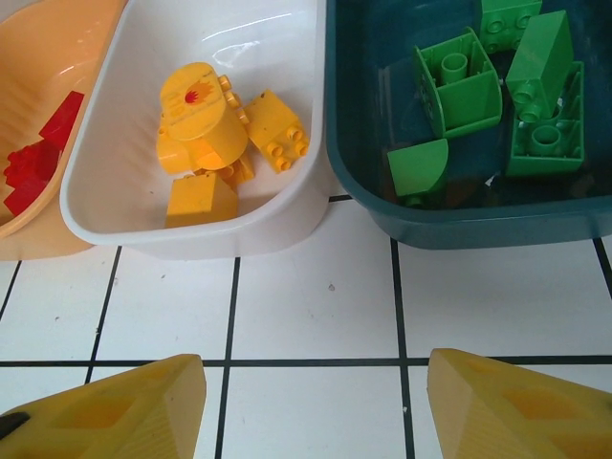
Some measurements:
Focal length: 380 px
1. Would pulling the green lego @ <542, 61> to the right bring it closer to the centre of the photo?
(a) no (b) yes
a
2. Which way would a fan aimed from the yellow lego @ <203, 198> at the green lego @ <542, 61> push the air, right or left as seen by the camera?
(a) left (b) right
b
